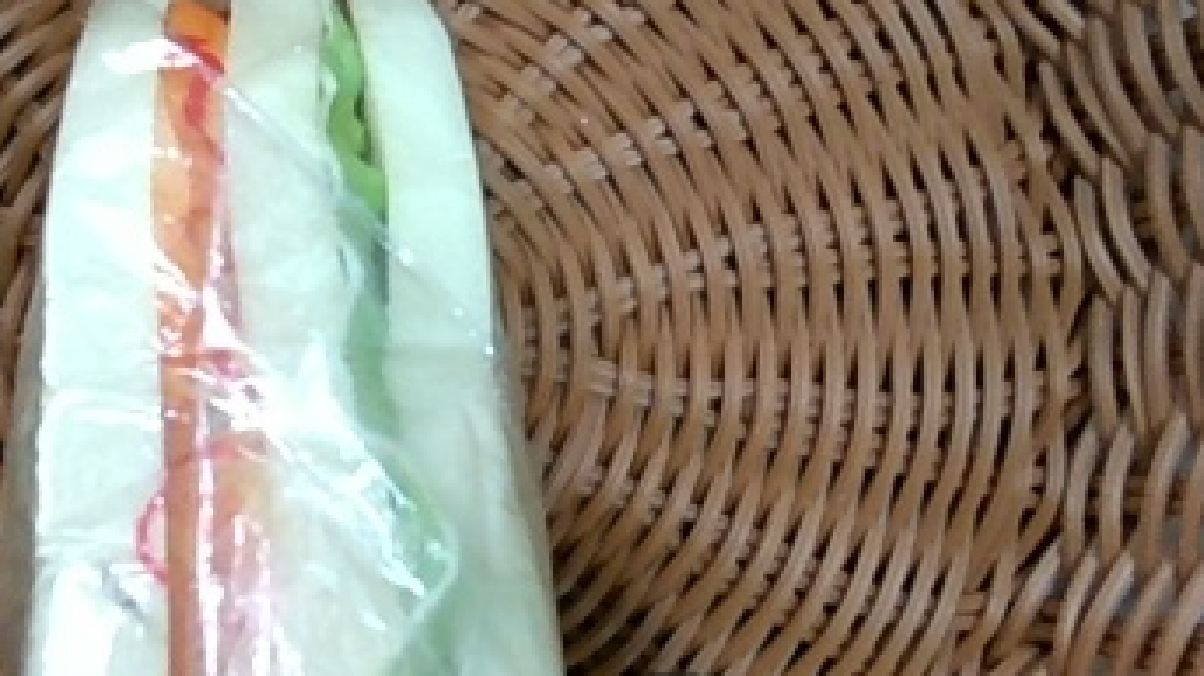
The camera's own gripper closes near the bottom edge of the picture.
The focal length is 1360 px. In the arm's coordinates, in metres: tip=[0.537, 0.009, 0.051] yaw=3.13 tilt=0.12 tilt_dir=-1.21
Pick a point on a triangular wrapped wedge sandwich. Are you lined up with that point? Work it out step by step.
Triangular wrapped wedge sandwich: at (271, 562)
Where the gripper would land: (319, 662)
Error right in the image ≈ 0.000 m
Error up in the image ≈ 0.023 m
Image right, in the arm's axes = (cos(yaw), sin(yaw)) = (cos(3.13), sin(3.13)) = (-1.000, 0.012)
Image up, in the arm's axes = (-sin(yaw), cos(yaw)) = (-0.012, -1.000)
Move = error right × image right + error up × image up = 0.000 × (-1.000, 0.012) + 0.023 × (-0.012, -1.000) = (0.000, -0.023) m
Target = tip + move = (0.537, 0.009) + (0.000, -0.023) = (0.537, -0.014) m
Distance to move = √(0.000² + (-0.023)²) = 0.023 m
Lined up (within 0.02 m)? 0.023 ≥ 0.02, so no
